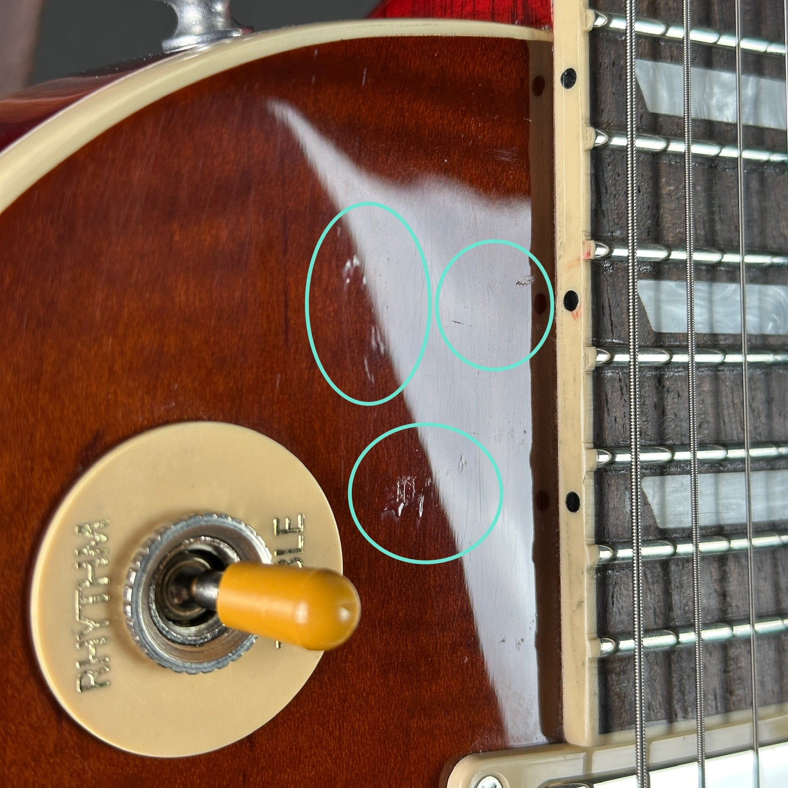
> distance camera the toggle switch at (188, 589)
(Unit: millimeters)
roughly 161 millimeters
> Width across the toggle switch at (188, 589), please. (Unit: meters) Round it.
roughly 0.04 meters
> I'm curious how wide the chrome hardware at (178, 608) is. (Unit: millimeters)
roughly 17 millimeters
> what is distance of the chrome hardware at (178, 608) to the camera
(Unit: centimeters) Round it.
roughly 16 centimeters
